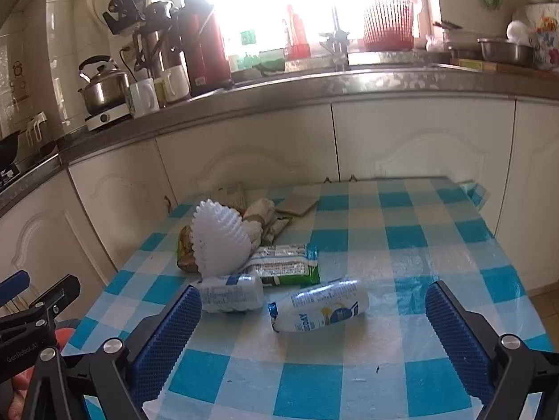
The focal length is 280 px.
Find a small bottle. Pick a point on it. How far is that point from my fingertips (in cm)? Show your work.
Where the fingertips would meet: at (317, 284), depth ≈ 12.9 cm
Small bottle: at (312, 308), depth ≈ 23.9 cm
Ahead = object depth - fingertip depth = 23.9 - 12.9 = 11.0 cm
Right of the fingertips ≈ -0.4 cm
Down from the fingertips ≈ 5.5 cm
Distance = √(ahead² + right² + down²) = √(11.0² + (-0.4)² + 5.5²) = 12.3 cm
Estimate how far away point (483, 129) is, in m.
0.48
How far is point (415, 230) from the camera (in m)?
0.38
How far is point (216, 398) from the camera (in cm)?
19.1
